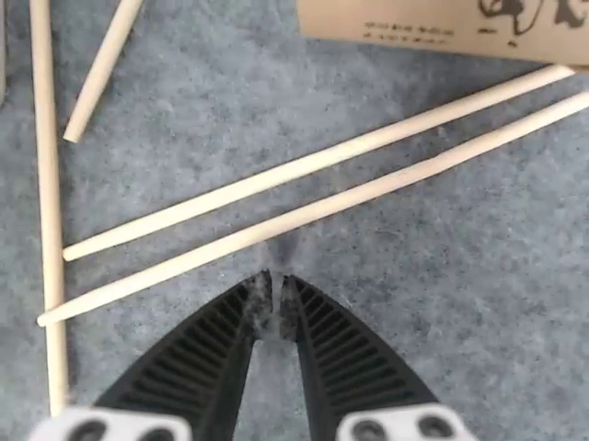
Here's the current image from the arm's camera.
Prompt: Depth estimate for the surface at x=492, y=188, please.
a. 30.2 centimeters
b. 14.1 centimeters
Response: b.

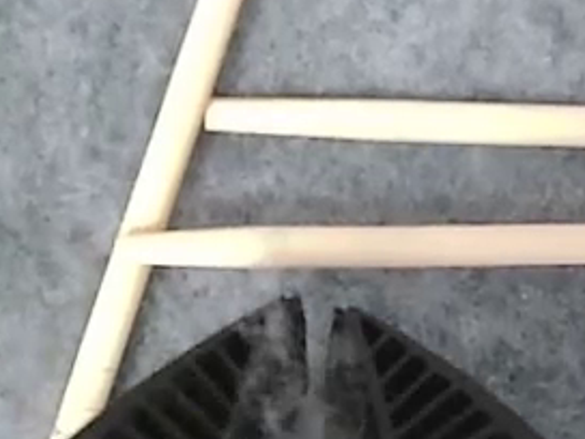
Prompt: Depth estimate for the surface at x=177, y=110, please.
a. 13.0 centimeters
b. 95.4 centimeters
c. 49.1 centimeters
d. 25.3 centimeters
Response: a.

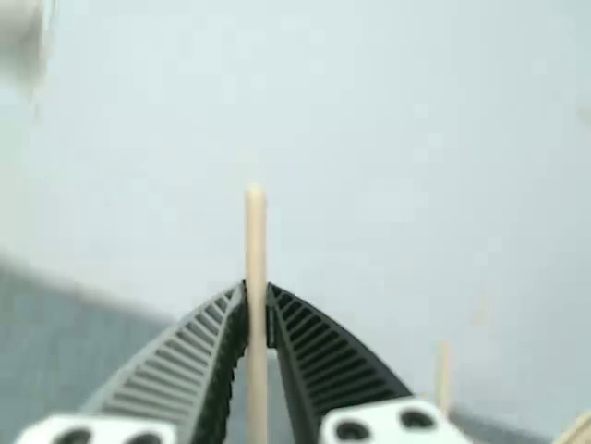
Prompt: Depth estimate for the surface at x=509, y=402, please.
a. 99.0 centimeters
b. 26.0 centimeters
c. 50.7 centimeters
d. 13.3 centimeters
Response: c.

